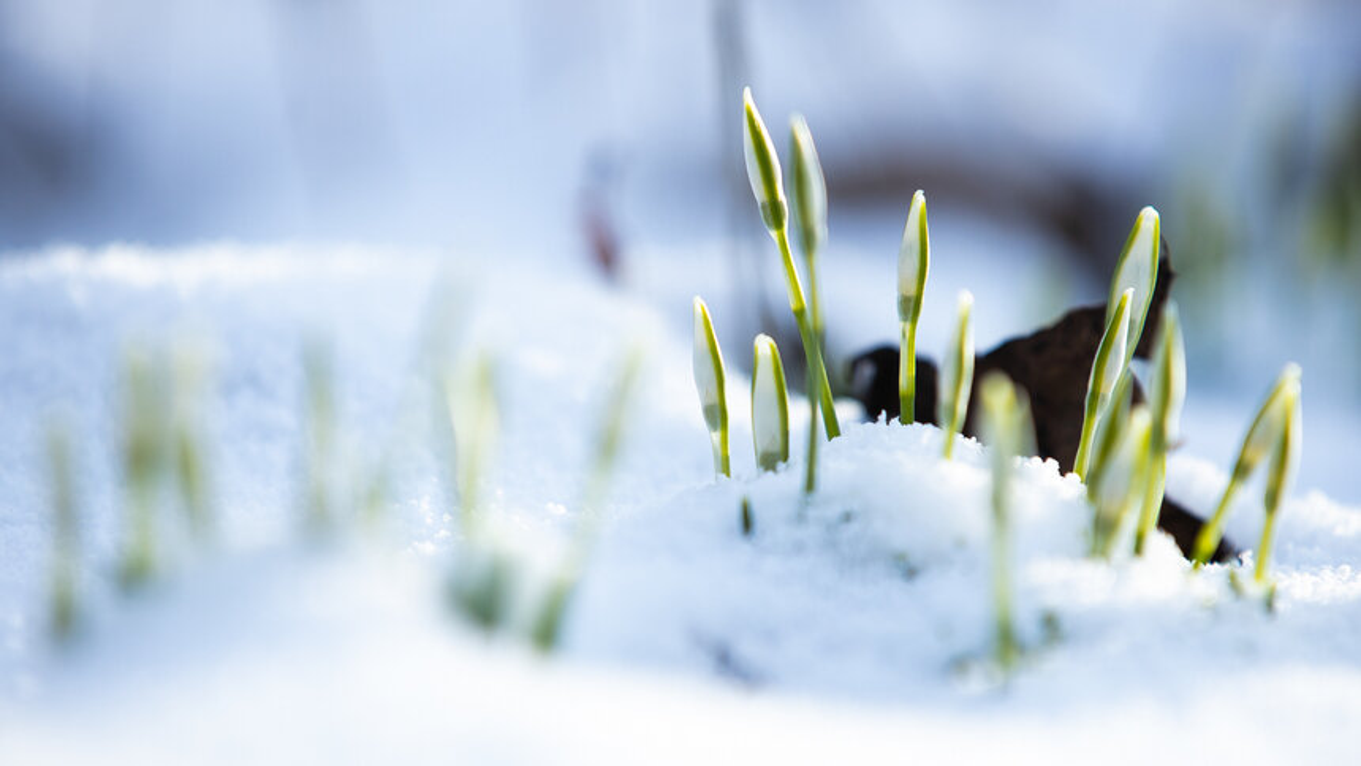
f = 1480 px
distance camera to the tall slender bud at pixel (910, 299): 0.244 metres.
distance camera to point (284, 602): 0.171 metres.
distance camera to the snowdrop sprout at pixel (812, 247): 0.235 metres.
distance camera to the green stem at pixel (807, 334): 0.244 metres.
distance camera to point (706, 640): 0.206 metres.
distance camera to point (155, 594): 0.174 metres.
